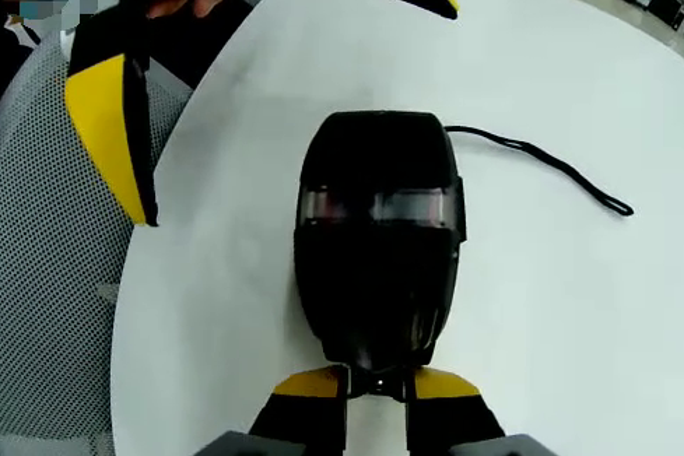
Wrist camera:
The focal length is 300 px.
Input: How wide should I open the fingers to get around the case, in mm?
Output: ~40 millimetres
